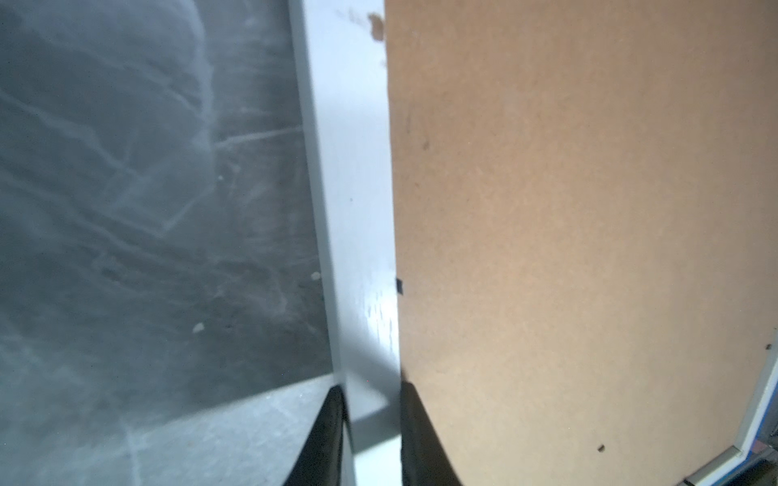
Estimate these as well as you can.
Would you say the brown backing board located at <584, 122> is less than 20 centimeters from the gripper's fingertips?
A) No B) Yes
B) Yes
